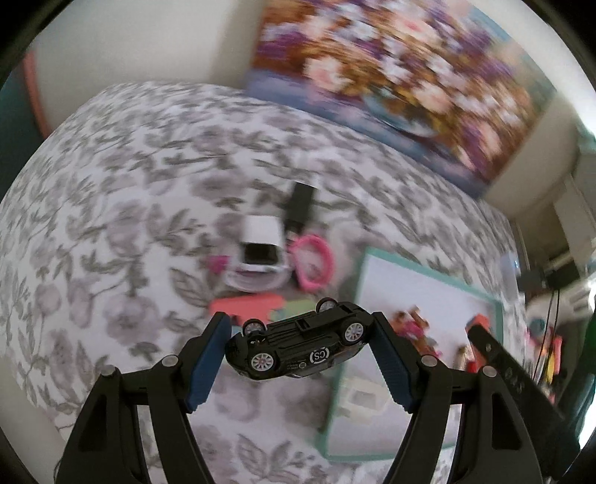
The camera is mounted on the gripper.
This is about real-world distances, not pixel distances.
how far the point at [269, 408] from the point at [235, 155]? 330 mm
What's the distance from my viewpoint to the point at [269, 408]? 187 mm
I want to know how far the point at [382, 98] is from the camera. 338 mm
